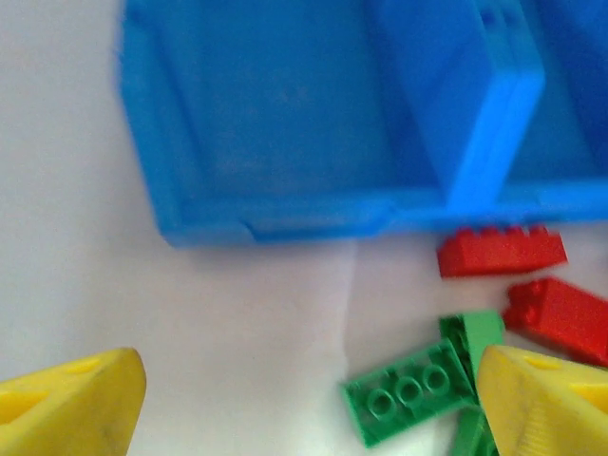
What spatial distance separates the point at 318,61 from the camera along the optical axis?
10.72 inches

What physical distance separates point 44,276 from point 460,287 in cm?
24.7

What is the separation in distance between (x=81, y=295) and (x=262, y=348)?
0.11 metres

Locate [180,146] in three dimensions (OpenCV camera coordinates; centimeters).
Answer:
(-6.0, -3.9, 18.0)

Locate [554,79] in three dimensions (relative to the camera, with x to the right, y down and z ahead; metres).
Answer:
(0.195, -0.116, 0.288)

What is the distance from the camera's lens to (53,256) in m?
0.21

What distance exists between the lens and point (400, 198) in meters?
0.19

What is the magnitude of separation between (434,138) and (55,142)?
23.2 cm

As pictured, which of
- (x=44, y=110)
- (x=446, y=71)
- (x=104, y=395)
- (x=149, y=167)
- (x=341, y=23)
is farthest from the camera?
(x=341, y=23)

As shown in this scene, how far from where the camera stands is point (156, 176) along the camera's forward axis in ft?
0.50

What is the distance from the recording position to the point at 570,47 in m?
0.28

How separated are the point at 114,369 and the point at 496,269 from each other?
0.665ft

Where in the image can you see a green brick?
[408, 404]

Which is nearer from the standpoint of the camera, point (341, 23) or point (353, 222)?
point (353, 222)

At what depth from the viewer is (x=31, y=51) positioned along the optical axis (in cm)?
25.5

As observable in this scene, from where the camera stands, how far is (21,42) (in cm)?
25.7

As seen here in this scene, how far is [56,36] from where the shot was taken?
10.27 inches
